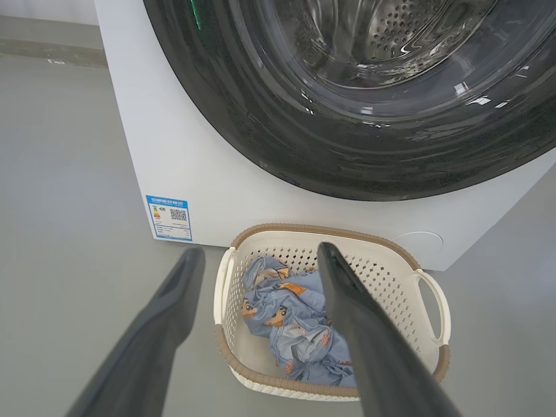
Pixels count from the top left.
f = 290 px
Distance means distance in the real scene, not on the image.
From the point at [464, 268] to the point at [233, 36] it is 0.616 m.
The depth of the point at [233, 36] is 0.265 m.
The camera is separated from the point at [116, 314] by 0.427 m.
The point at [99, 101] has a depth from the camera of 0.821 m.
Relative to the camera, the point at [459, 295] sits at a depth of 0.550 m.
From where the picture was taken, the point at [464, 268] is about 0.600 m away.
